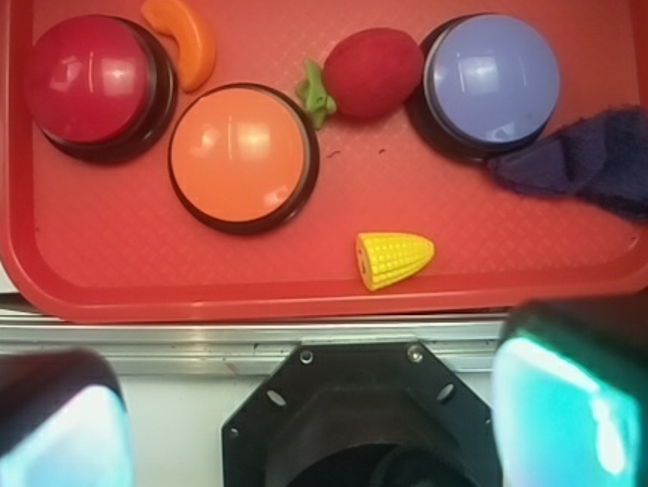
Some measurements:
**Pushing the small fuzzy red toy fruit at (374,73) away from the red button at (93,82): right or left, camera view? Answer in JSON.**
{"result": "right"}

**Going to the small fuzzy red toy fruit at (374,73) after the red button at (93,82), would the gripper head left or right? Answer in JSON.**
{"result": "right"}

